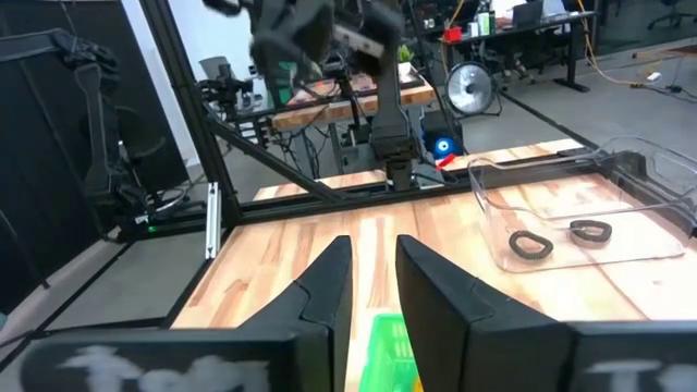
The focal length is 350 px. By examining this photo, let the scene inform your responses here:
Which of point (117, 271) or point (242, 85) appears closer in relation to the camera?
point (242, 85)

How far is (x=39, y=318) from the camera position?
206.4 centimetres

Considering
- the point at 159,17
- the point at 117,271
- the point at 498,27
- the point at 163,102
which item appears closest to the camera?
the point at 159,17

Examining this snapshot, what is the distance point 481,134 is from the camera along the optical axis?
3.324 metres

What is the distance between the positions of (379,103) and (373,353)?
44.5cm

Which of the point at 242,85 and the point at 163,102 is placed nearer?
the point at 242,85

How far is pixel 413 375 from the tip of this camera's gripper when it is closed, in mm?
311

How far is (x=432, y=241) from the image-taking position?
575 mm

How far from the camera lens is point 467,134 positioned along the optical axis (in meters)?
3.397

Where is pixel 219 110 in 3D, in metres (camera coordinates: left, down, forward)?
(0.660, -0.428, 1.831)

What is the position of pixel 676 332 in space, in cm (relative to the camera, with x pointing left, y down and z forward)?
(-3.3, 1.4, 3.6)

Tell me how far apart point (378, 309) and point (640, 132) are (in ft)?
10.579

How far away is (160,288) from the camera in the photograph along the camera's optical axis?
2112 mm

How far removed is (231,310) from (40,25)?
2.955 m

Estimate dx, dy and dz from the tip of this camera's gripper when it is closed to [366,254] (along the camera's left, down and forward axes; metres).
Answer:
(-0.021, 0.080, 0.467)

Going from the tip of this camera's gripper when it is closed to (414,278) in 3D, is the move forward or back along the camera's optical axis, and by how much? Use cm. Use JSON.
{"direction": "back", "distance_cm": 2.1}

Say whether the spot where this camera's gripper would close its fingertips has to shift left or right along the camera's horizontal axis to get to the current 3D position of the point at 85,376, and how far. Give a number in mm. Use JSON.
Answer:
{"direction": "left", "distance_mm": 37}

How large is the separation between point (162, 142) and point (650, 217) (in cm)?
315.7

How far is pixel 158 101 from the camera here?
322.7 centimetres

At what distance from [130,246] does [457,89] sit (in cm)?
325.4

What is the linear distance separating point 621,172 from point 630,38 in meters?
5.190

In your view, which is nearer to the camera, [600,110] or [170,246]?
[170,246]

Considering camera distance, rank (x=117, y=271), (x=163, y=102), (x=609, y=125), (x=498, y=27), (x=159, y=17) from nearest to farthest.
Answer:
(x=159, y=17), (x=117, y=271), (x=609, y=125), (x=163, y=102), (x=498, y=27)

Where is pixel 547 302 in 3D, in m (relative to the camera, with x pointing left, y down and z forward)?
(-0.237, 0.129, 0.417)

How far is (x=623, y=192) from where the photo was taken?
0.585 m

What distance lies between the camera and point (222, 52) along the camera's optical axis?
3.474 metres

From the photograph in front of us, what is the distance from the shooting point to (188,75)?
0.631m
